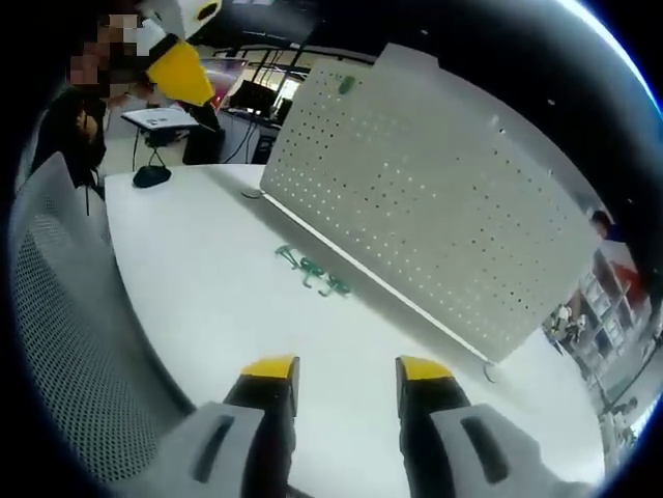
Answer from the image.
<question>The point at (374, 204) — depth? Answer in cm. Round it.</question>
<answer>Approximately 40 centimeters.</answer>
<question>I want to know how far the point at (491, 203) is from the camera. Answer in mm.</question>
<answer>Approximately 303 millimeters.</answer>
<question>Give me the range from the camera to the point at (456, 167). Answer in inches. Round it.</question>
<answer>Approximately 12 inches.</answer>
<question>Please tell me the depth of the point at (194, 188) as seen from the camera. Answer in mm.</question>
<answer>Approximately 391 millimeters.</answer>
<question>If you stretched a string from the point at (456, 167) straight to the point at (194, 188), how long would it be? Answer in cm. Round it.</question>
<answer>Approximately 53 centimeters.</answer>
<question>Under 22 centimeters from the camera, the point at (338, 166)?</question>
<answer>No.</answer>
